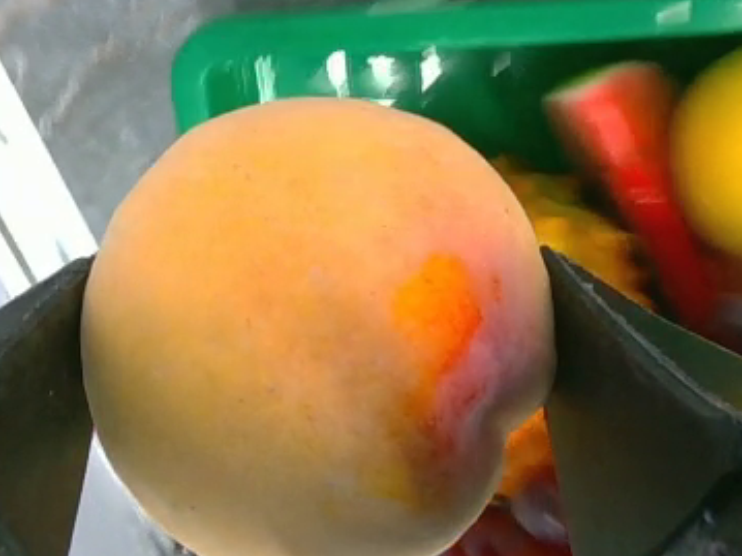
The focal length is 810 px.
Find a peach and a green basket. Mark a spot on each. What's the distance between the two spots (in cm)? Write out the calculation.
Peach: pixel (317, 342), depth ≈ 10.6 cm
Green basket: pixel (474, 65), depth ≈ 29.4 cm
Difference across the image ≈ 8.1 cm
Depth difference = 29.4 - 10.6 = 18.8 cm
Straight-line distance = √(difference across the image² + depth difference²) = √(8.1² + 18.8²) = 20.5 cm
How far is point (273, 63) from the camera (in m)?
0.257
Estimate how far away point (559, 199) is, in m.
0.251
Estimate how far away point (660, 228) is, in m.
0.247
